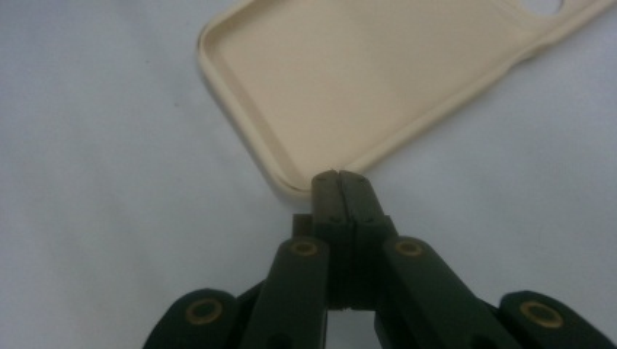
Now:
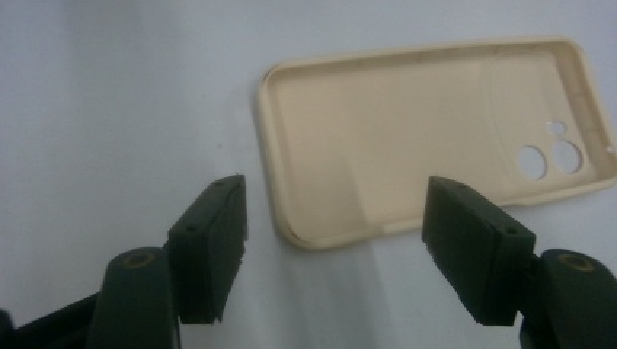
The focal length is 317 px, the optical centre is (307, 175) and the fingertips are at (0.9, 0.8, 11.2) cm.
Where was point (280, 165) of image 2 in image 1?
[252, 127]
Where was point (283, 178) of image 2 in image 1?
[261, 139]
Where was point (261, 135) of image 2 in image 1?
[222, 106]
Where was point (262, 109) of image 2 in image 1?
[211, 79]
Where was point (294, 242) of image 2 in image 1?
[297, 194]
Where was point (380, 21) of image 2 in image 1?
out of view
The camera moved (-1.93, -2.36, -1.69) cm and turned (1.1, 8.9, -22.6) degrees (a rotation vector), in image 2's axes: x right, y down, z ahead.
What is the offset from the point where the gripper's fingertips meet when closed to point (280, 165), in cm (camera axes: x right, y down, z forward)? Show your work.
Same point in image 1: (252, 127)
Lens distortion: small
Without the rotation = (252, 127) rotated by (-1.1, -8.9, 22.6) degrees = (224, 104)
Shift in y = 104 - 165 = -61 px
Pixels from centre = 104 - 175 = -71 px
Depth = (focal length × move down - pixels from centre × move ahead) / shift = (317 × (-2.36) - (-71) × (-1.69)) / (-61) = (-748.12 - 119.99) / (-61) = -868.11 / (-61) = 14.2 cm
Right of the camera = (x - centre x) × depth / focal length = (280 - 307) × 14.2 / 317 = -1.2 cm
Down from the camera = (y - centre y) × depth / focal length = (165 - 175) × 14.2 / 317 = -0.4 cm
Offset = (right, down, depth) - fingertips = (-1.2, -0.4, 14.2) - (0.9, 0.8, 11.2) = (-2.1, -1.2, 3.0) cm
Between the fingers? no
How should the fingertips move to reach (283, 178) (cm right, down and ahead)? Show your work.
Same point in image 1: (261, 139)
Lens distortion: small
Without the rotation = (261, 139) rotated by (-1.1, -8.9, 22.6) degrees = (228, 119)
Shift in y = 119 - 178 = -59 px
Pixels from centre = 119 - 175 = -56 px
Depth = (focal length × move down - pixels from centre × move ahead) / shift = (317 × (-2.36) - (-56) × (-1.69)) / (-59) = (-748.12 - 94.64) / (-59) = -842.76 / (-59) = 14.3 cm
Right of the camera = (x - centre x) × depth / focal length = (283 - 307) × 14.3 / 317 = -1.1 cm
Down from the camera = (y - centre y) × depth / focal length = (178 - 175) × 14.3 / 317 = 0.1 cm
Offset = (right, down, depth) - fingertips = (-1.1, 0.1, 14.3) - (0.9, 0.8, 11.2) = (-2.0, -0.7, 3.1) cm
Between the fingers? no
